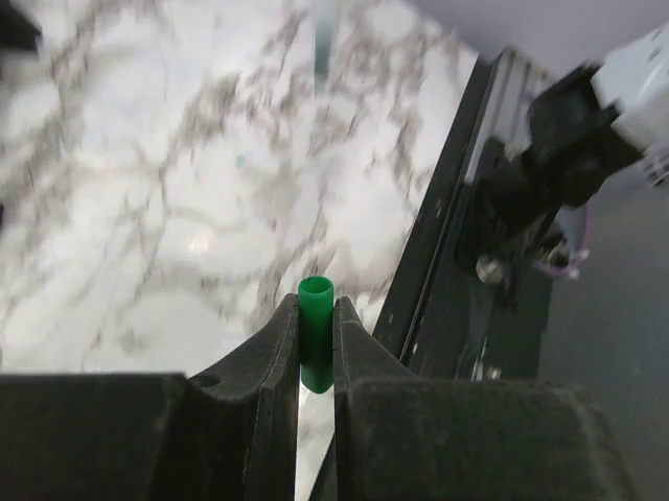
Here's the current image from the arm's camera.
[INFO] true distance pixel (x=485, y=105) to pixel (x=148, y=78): 0.394 meters.
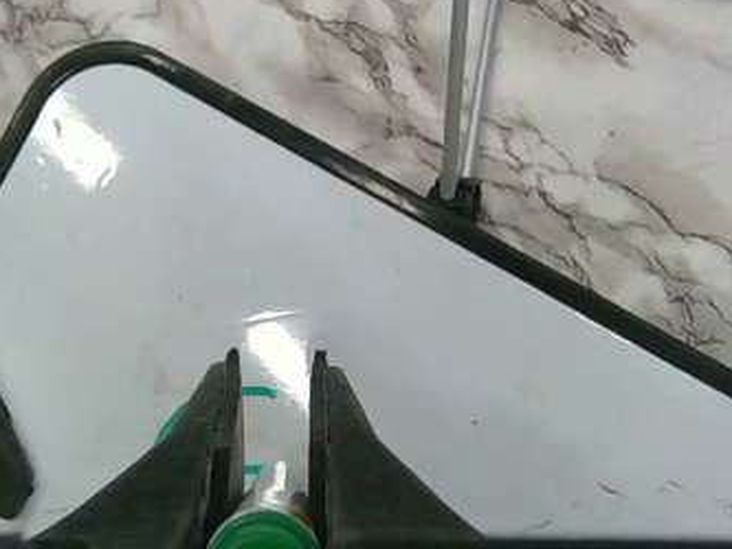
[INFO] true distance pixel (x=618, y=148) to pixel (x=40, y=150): 0.208 meters.
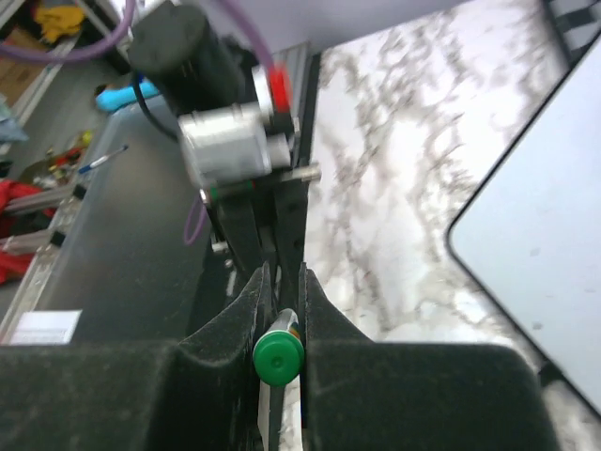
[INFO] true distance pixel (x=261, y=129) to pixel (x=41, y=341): 0.653 meters.
